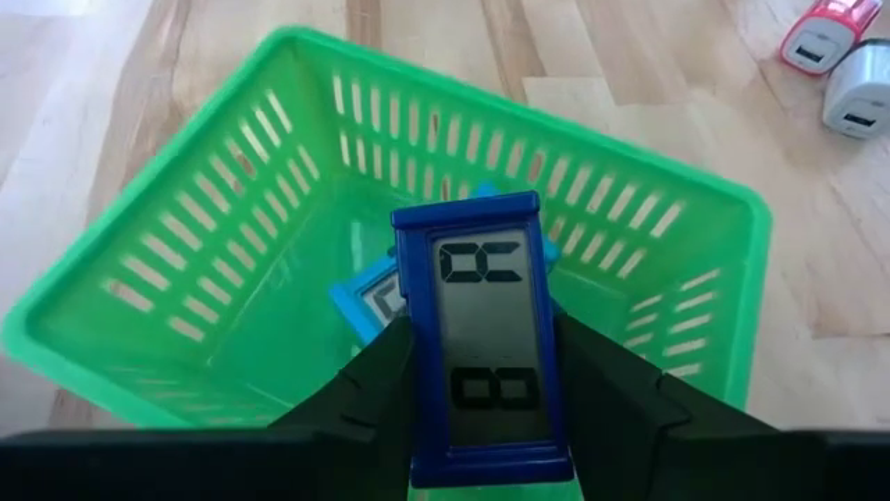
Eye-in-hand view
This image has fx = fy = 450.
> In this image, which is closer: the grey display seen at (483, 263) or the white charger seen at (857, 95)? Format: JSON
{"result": "grey display"}
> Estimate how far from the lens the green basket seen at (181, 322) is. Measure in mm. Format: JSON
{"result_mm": 136}
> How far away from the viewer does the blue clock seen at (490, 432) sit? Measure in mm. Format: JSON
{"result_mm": 90}
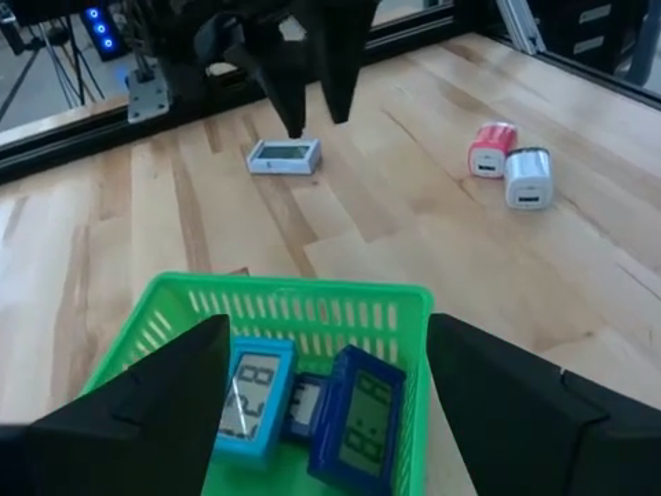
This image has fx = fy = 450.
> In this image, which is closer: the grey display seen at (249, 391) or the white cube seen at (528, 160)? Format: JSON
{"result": "grey display"}
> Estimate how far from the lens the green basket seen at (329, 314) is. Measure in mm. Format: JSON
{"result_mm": 225}
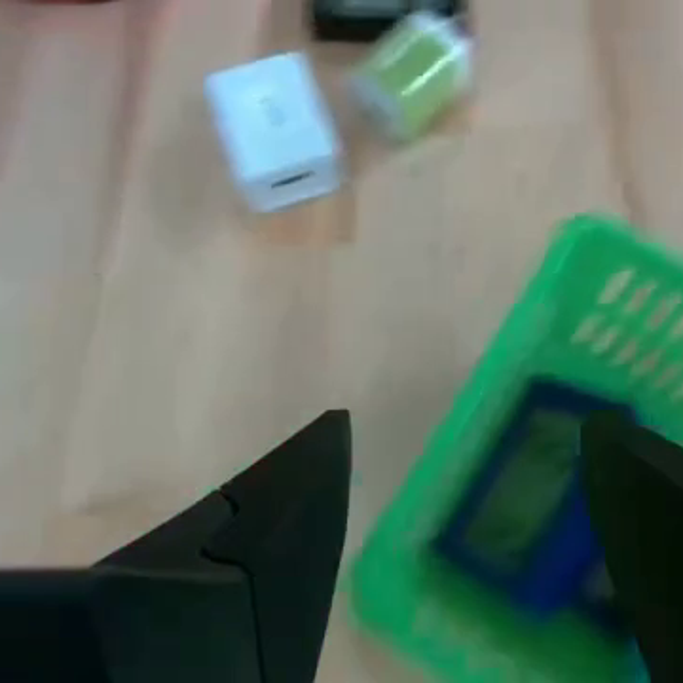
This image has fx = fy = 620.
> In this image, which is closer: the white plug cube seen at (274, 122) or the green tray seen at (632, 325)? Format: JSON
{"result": "green tray"}
